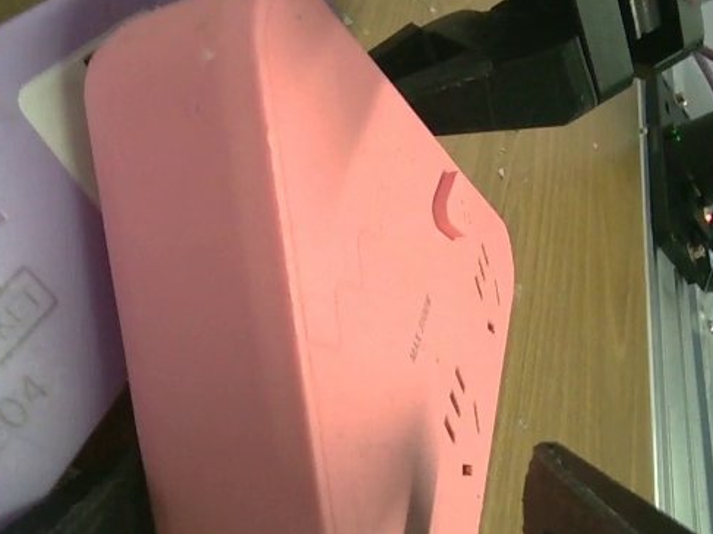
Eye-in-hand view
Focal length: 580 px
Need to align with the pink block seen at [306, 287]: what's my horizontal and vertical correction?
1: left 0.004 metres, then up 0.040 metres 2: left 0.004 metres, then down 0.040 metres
1
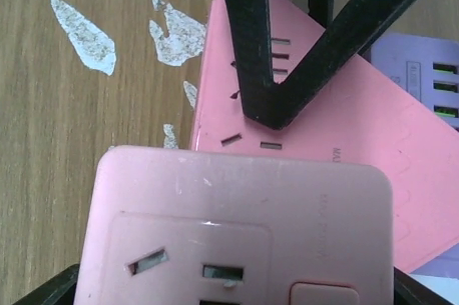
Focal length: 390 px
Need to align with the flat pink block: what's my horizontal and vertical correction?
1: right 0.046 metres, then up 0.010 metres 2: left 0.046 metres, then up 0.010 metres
1
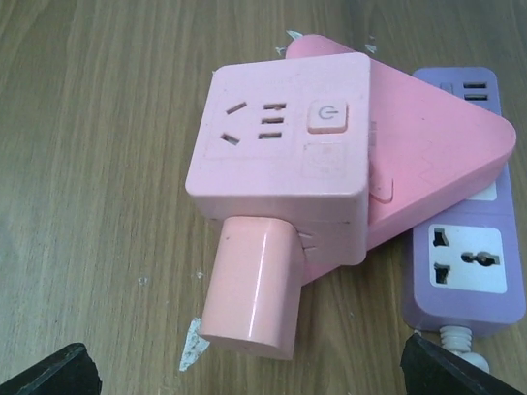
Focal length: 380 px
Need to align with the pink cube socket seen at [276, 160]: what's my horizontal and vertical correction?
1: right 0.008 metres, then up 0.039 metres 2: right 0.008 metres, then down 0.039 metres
1
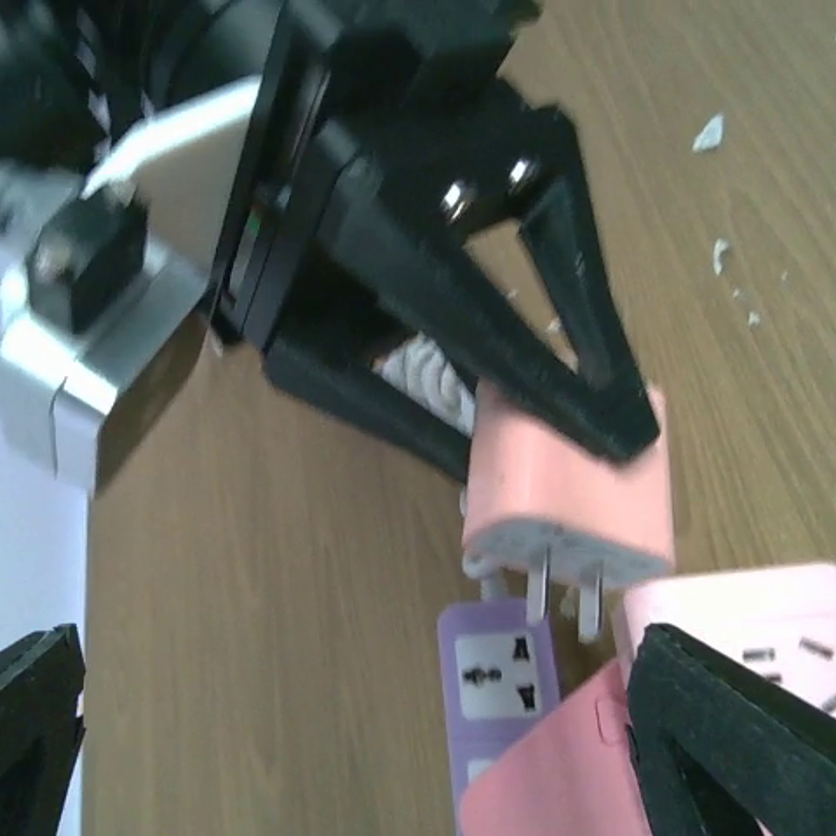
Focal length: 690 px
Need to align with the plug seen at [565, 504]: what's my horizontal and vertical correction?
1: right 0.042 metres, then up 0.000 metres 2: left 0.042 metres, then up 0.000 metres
1
